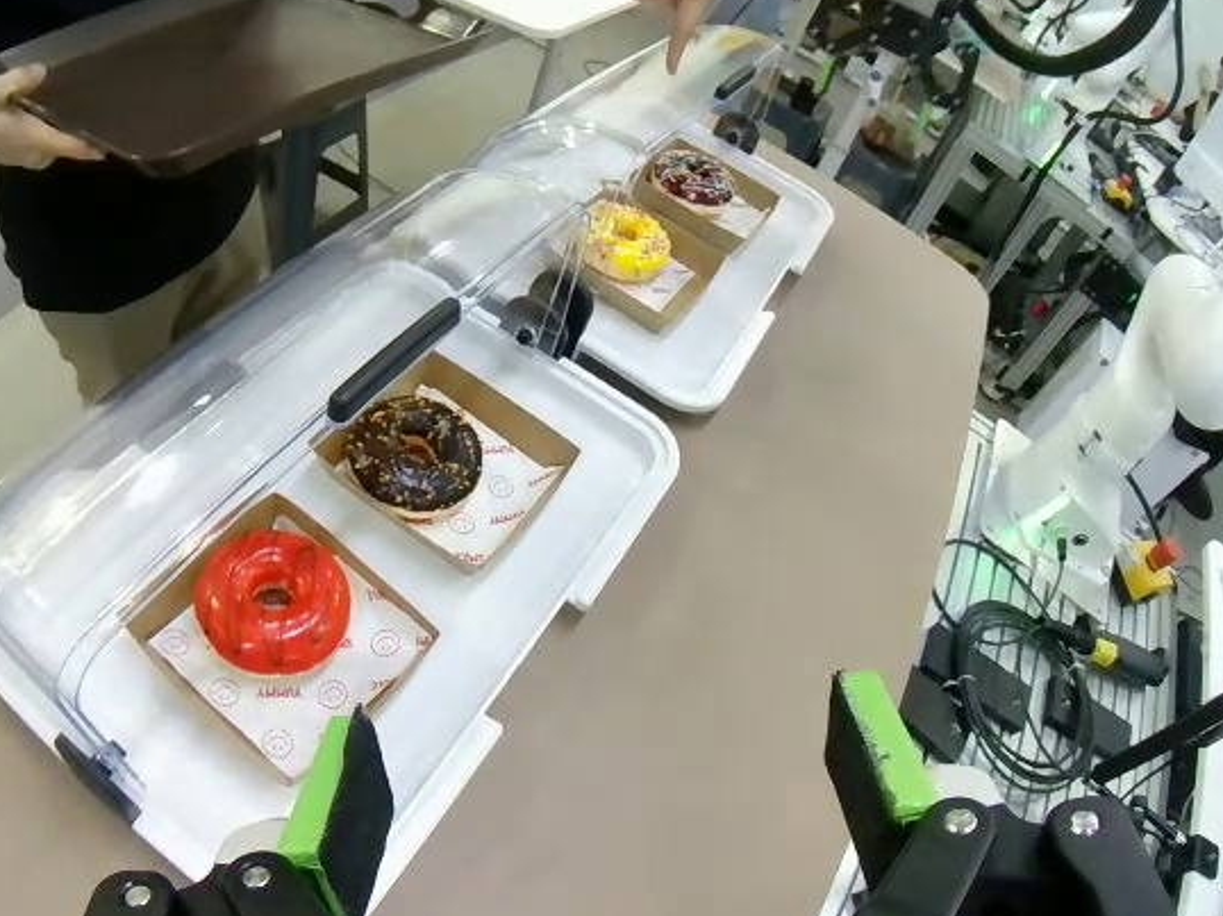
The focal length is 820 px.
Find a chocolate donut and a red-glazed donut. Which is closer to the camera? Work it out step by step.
Chocolate donut: at (412, 451), depth ≈ 58.9 cm
Red-glazed donut: at (271, 594), depth ≈ 49.8 cm
Comparison: 49.8 < 58.9
Closer to the camera: red-glazed donut
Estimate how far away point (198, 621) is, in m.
0.467
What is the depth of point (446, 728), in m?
0.499
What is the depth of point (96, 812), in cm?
39.7
